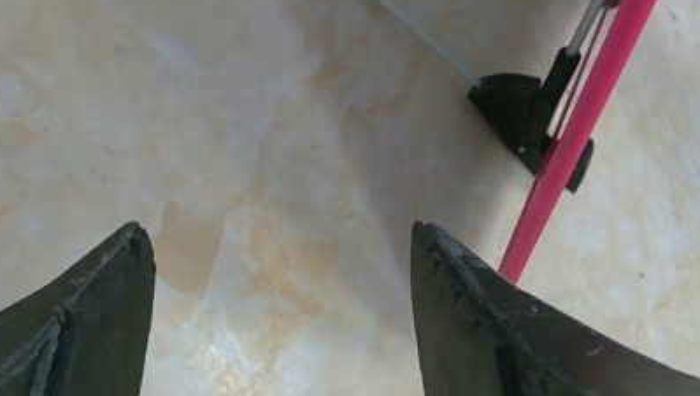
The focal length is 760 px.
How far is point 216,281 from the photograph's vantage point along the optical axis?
27.1cm

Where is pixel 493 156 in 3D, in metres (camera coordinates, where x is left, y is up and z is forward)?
(-0.070, 0.021, 0.383)

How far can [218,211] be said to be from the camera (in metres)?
0.28

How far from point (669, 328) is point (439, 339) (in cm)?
35.0

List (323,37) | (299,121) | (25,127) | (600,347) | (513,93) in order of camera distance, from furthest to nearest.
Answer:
(513,93)
(323,37)
(299,121)
(25,127)
(600,347)

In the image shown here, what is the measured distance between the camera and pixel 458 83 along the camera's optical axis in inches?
15.01

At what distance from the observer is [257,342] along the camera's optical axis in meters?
0.28

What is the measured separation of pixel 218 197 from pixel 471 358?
18.6 cm

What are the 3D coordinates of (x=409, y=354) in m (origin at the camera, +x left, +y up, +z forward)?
(-0.023, -0.064, 0.318)

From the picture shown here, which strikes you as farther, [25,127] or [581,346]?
[25,127]

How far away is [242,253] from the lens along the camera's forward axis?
0.28 meters

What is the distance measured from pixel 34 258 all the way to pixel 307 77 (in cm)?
13.9

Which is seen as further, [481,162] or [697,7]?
[697,7]

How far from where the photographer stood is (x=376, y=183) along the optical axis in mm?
330

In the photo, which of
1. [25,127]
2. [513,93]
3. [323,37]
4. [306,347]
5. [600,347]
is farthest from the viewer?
[513,93]

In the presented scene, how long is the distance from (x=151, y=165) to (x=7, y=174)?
0.05 metres

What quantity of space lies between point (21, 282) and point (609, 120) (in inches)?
13.59

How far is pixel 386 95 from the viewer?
1.141ft

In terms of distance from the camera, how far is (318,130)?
0.32 meters

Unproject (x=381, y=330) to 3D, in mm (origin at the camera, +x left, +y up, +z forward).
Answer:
(-12, -53, 311)

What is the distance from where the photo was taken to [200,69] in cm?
28.9

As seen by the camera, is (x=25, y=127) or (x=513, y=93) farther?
(x=513, y=93)

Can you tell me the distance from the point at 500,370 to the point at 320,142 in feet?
0.75
